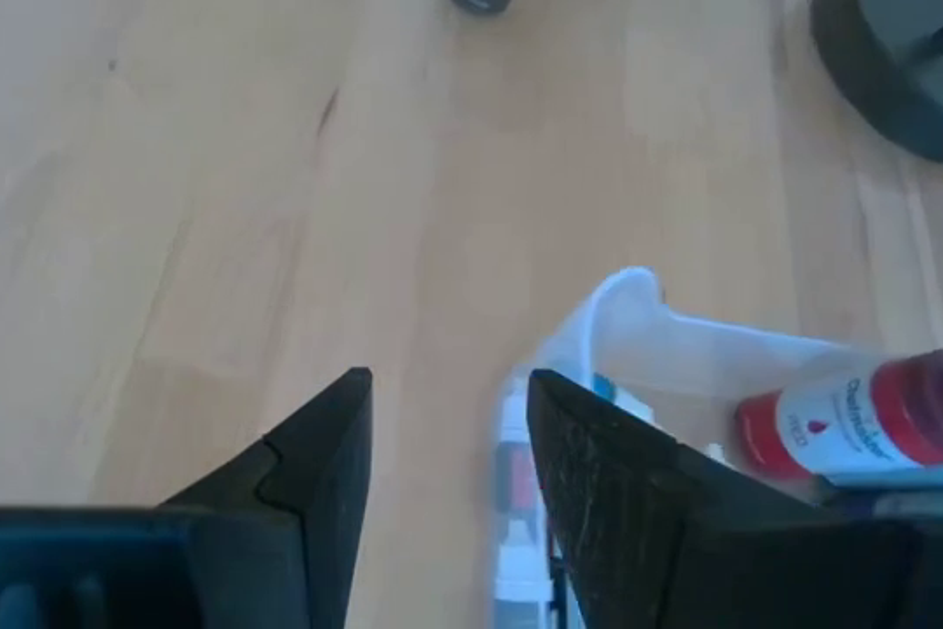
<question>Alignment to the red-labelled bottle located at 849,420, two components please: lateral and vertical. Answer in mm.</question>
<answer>Shift it 145 mm right and 45 mm down.</answer>
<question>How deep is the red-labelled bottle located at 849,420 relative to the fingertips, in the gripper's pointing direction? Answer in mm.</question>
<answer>71 mm in the pointing direction.</answer>
